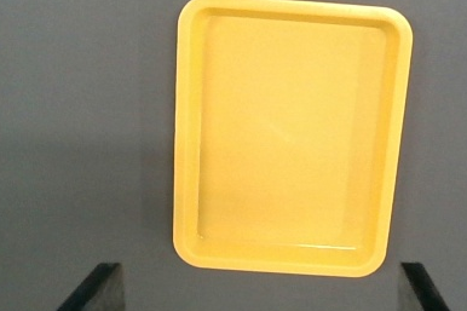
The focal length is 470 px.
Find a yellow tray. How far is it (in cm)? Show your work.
Location: (288, 121)
Edges: (278, 271), (297, 2)
Size in the image = √((297 − 278)² + (271 − 2)²) = 270 px
True size ≈ 32.9 cm
Distance from the camera = focal length × true size ÷ size in the image = 470 × 32.9 ÷ 270 = 57.3 cm
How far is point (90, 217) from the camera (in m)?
0.602
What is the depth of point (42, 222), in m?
0.604
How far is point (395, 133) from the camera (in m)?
0.547
